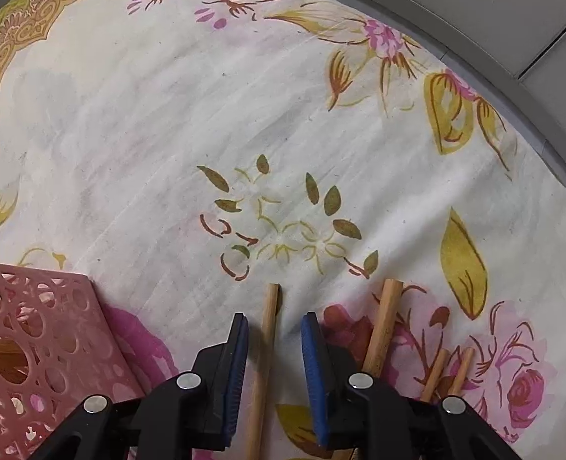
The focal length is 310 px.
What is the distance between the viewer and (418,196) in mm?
130

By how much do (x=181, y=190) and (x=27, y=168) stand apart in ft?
0.38

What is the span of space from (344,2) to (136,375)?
738 mm

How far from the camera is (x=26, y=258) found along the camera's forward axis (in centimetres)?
13.2

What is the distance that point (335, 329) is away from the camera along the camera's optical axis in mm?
122

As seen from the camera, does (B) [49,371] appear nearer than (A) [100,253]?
Yes

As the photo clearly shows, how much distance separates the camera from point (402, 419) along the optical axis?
59 millimetres

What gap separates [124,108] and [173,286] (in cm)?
10.2

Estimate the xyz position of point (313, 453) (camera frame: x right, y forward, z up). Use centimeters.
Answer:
(1.4, 11.2, -10.1)

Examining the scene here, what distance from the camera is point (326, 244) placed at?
0.13 meters

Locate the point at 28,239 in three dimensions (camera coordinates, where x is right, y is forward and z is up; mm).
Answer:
(-148, 134, -3)

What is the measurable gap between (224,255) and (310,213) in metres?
0.04

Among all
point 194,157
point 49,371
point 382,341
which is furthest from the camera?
point 194,157

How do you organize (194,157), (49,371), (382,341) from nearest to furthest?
(49,371)
(382,341)
(194,157)

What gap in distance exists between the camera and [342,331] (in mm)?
122

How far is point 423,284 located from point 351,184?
0.06 metres

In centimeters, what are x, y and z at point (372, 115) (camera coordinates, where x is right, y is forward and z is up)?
(4.4, 13.8, 5.6)

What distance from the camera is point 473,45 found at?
0.42m

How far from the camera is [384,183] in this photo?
0.13m

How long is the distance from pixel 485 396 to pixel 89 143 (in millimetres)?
250

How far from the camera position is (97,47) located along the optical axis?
0.15 metres

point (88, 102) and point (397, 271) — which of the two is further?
point (88, 102)
